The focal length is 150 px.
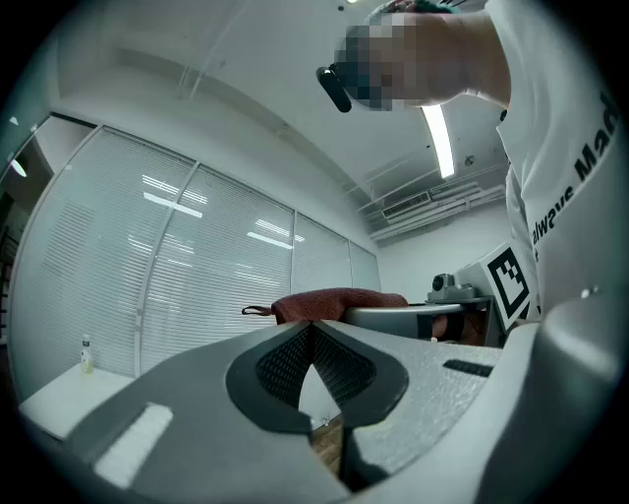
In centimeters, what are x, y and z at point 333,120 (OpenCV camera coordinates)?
(22.6, -161.1, 148.1)

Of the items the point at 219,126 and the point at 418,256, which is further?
the point at 418,256

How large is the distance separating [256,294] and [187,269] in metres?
0.523

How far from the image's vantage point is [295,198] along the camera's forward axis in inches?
66.71

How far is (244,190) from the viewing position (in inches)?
50.02

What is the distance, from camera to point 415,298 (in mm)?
2239

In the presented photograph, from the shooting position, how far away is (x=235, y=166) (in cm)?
121.2

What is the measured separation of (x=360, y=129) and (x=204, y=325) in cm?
255.1

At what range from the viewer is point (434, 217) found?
2066 millimetres

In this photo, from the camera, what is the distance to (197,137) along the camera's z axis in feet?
3.125

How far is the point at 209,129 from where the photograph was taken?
105.7cm

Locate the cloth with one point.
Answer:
(335,304)

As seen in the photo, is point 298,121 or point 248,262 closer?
point 248,262

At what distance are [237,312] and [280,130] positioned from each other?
88.56 inches

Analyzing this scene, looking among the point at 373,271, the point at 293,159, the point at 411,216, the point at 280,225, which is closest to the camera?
the point at 280,225

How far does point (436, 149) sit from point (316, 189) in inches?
66.88

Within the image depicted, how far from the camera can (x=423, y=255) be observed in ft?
7.785

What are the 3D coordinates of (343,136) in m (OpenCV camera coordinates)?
(0.375, -1.527, 1.674)
